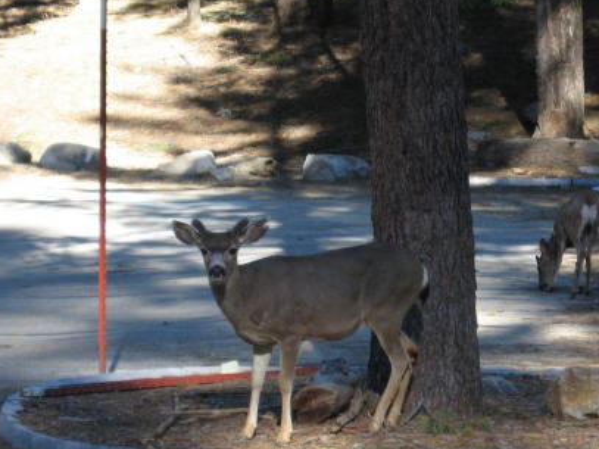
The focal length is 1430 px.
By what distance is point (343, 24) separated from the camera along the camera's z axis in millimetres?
41961

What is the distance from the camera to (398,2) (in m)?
9.74

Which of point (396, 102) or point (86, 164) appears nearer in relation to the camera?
point (396, 102)

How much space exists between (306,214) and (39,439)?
15.0 metres

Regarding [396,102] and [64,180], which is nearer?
[396,102]

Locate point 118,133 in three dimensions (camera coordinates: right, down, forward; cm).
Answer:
(-432, -218, 3408)

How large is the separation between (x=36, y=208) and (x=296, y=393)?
15589mm

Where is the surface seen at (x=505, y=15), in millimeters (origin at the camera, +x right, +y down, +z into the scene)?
(5849, -5932, 40766)

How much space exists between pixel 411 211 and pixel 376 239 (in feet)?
1.28

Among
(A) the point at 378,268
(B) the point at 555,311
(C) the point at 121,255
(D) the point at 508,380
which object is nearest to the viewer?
(A) the point at 378,268

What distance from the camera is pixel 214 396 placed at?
10.8m

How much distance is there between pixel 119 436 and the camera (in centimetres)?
954

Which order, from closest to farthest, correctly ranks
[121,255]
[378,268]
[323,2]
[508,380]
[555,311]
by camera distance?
[378,268]
[508,380]
[555,311]
[121,255]
[323,2]

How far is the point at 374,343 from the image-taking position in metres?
10.1

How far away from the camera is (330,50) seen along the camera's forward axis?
39.5 meters

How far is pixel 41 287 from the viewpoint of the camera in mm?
17095

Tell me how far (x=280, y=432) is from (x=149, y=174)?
822 inches

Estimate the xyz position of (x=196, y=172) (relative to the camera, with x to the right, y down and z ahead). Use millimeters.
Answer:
(-2134, -1066, 29607)

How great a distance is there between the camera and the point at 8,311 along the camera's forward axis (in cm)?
1551

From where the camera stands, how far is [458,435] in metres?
9.38

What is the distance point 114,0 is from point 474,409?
39.0 m

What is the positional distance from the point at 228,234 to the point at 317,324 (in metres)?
0.82

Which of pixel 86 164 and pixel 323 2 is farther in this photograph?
pixel 323 2
